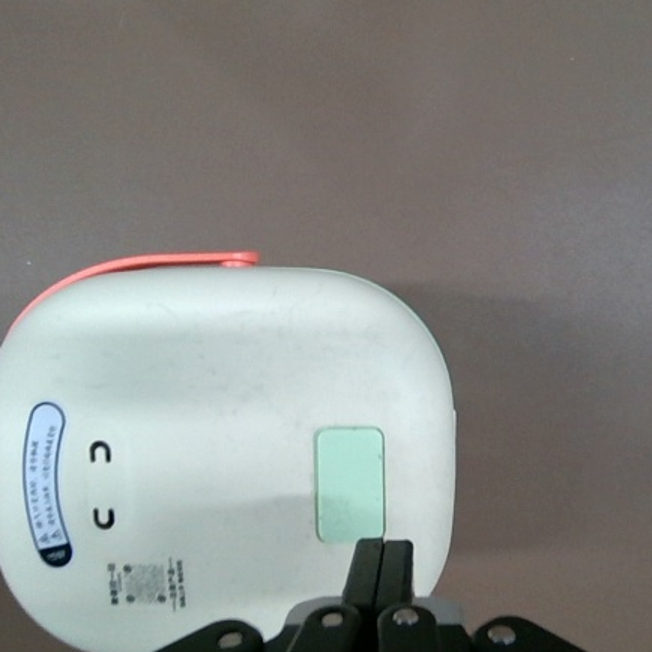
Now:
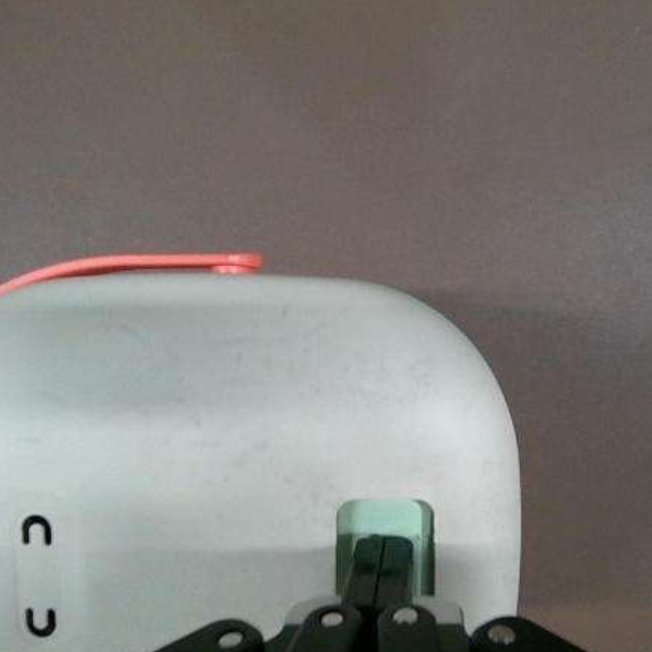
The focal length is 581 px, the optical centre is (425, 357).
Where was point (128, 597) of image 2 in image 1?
[165, 499]
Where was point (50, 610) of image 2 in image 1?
[110, 509]
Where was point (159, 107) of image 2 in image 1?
[173, 133]
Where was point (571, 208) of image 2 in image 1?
[521, 209]
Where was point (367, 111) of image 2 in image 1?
[347, 132]
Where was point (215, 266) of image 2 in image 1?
[223, 262]
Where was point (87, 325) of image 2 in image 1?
[133, 304]
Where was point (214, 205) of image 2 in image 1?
[220, 213]
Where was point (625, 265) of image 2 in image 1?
[568, 257]
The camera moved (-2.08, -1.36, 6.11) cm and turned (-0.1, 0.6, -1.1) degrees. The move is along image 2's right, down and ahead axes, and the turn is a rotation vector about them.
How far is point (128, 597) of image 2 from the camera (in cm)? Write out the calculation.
Same point in image 1: (165, 499)
Lens distortion: small
Corrected for the turn = (165, 499) rotated by (0.1, -0.6, 1.1) degrees = (155, 494)
Shift in y = 494 - 597 = -103 px
Pixels from centre = 494 - 357 = 137 px
Depth = (focal length * move down - pixels from centre * move ahead) / shift = (581 * (-1.36) - 137 * 6.11) / (-103) = (-790.16 - 837.07) / (-103) = -1627.23 / (-103) = 15.8 cm
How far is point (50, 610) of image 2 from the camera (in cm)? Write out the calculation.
Same point in image 1: (110, 509)
Lens distortion: small
Corrected for the turn = (110, 509) rotated by (0.1, -0.6, 1.1) degrees = (99, 503)
Shift in y = 503 - 610 = -107 px
Pixels from centre = 503 - 357 = 146 px
Depth = (focal length * move down - pixels from centre * move ahead) / shift = (581 * (-1.36) - 146 * 6.11) / (-107) = (-790.16 - 892.06) / (-107) = -1682.22 / (-107) = 15.7 cm
